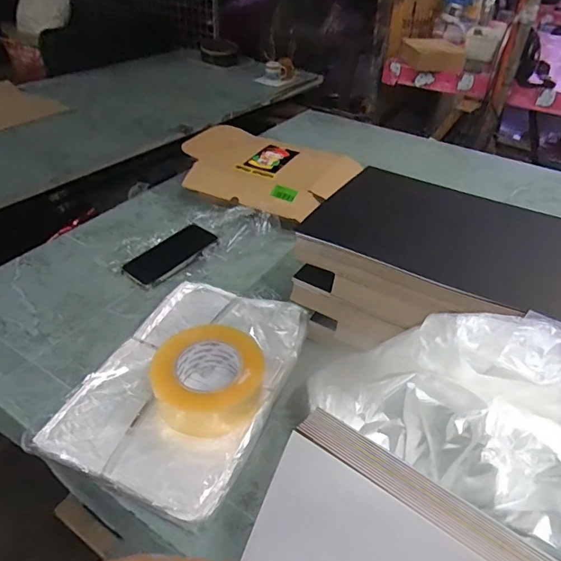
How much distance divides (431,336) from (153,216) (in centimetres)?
65.5

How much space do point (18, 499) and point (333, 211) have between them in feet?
4.772

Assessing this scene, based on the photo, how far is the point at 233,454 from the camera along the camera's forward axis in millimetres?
482

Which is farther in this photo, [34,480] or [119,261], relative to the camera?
[34,480]

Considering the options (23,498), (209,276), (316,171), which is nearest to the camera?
(209,276)

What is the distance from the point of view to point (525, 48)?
1.866 meters

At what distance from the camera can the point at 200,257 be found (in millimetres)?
807

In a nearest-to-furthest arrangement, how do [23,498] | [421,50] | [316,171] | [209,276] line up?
1. [209,276]
2. [316,171]
3. [23,498]
4. [421,50]

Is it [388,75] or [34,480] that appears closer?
[34,480]

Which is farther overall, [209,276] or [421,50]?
[421,50]

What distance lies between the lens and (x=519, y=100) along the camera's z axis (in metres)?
1.936

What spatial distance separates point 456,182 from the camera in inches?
43.09

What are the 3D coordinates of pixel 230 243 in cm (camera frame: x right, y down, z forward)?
(-9.4, -6.9, 82.6)

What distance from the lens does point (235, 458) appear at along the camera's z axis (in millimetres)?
482

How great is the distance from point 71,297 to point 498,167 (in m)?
1.101

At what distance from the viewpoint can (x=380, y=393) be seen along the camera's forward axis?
47.5cm

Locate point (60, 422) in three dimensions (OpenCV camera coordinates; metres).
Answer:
(-0.264, 0.171, 0.524)

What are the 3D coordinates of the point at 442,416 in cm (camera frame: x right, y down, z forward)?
(16.2, 13.7, 43.4)

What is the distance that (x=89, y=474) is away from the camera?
18.79 inches

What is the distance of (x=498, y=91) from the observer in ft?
6.311

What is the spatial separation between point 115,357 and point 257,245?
0.342 m

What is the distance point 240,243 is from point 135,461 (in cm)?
45.0

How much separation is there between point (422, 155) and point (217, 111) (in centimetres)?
103.3
